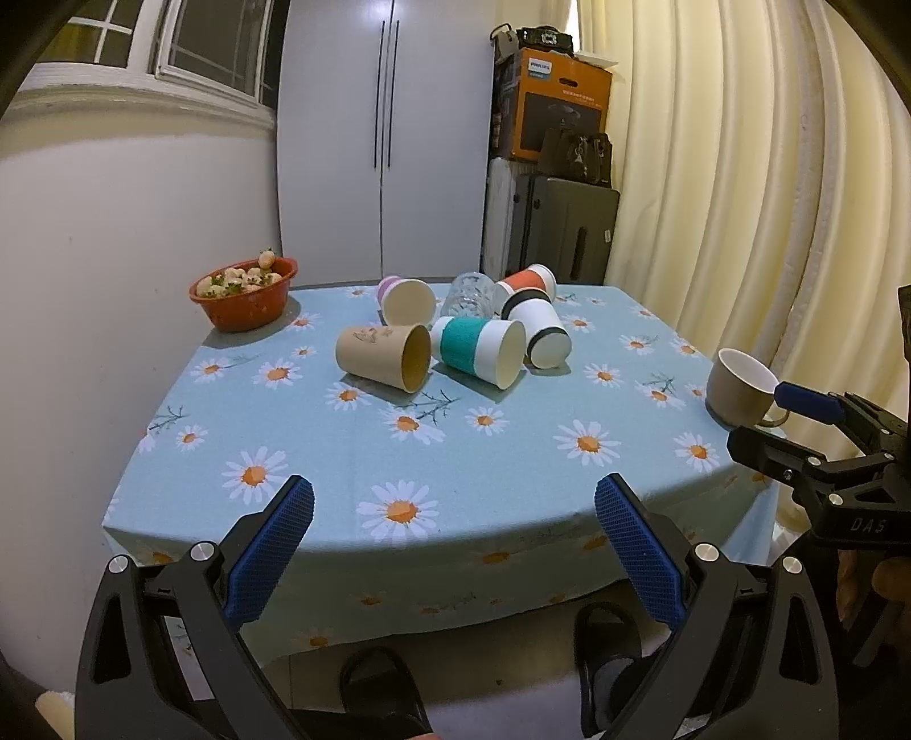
What horizontal direction, left or right, takes the red bowl at pixel x=242, y=312 to the teal-sleeved cup at pixel x=482, y=348 in this picture? Right
quick one: does the brown paper cup at pixel x=393, y=356 move right or left to get to the red bowl at pixel x=242, y=312? Left
Can you confirm whether the teal-sleeved cup at pixel x=482, y=348 is wider than 3 cm? Yes
Quick check: is the brown paper cup at pixel x=393, y=356 more than 2 cm wide? Yes
